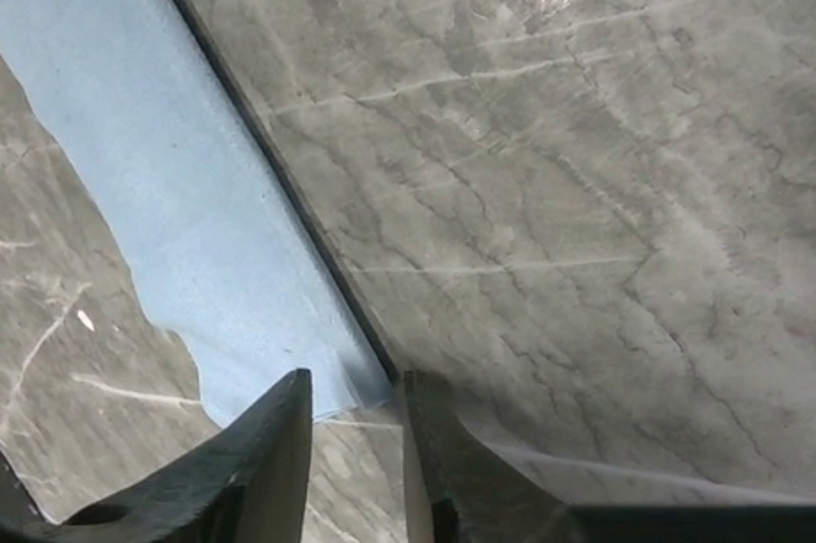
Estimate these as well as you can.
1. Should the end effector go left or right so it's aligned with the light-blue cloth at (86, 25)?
left
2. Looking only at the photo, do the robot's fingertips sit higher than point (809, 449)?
yes
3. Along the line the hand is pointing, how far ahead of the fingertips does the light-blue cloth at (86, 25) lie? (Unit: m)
~0.072 m
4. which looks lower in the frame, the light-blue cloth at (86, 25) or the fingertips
the fingertips
